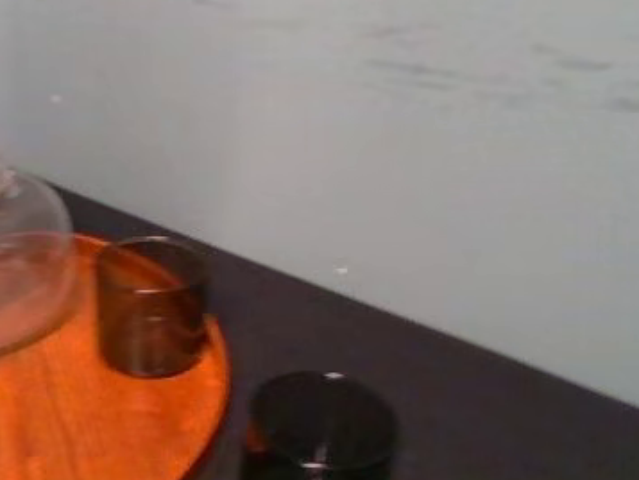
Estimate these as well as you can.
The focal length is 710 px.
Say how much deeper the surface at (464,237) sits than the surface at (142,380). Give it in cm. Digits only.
8.9
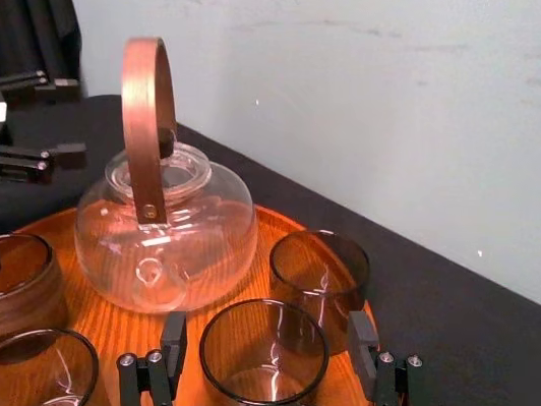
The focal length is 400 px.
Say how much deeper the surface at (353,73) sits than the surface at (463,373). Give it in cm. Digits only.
12.0
